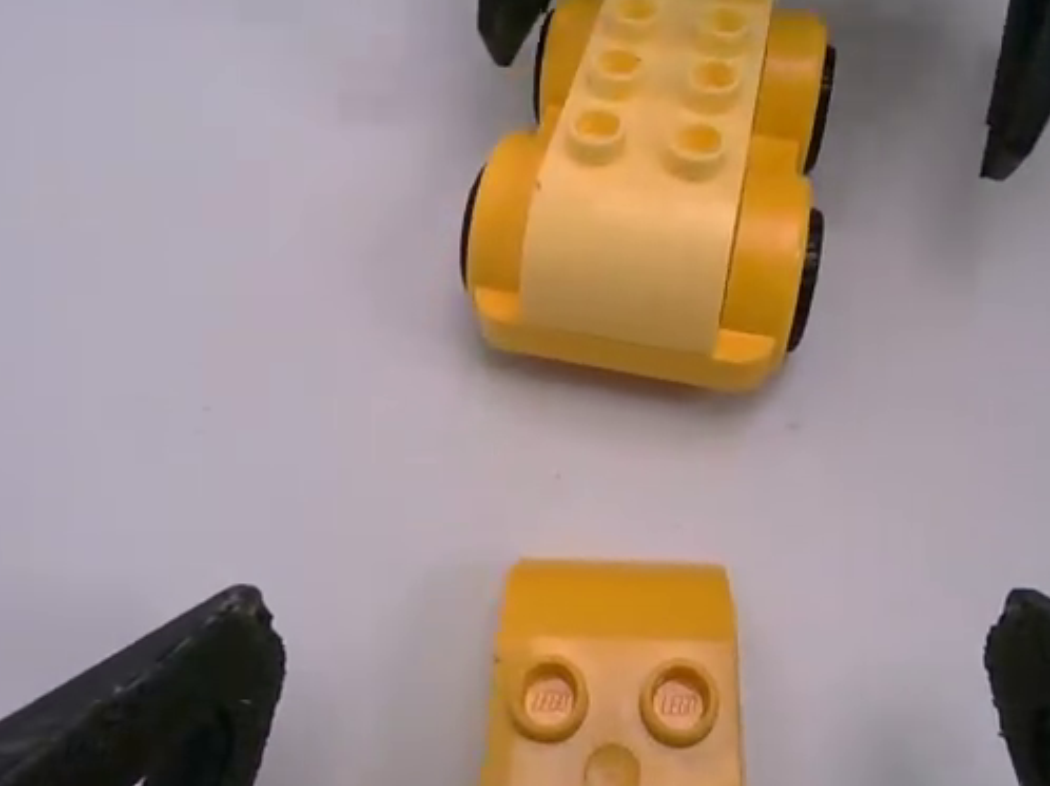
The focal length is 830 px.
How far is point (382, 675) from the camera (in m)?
0.123
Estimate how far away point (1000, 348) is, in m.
0.161
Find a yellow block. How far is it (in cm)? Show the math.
Location: (614, 702)
Edges: (492, 697), (736, 697)
Apparent span = 736 - 492 = 244 px
Physical span ≈ 3.1 cm
Distance = focal length * physical span / apparent span = 830 * 3.1 / 244 = 10.5 cm
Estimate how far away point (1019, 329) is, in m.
0.163
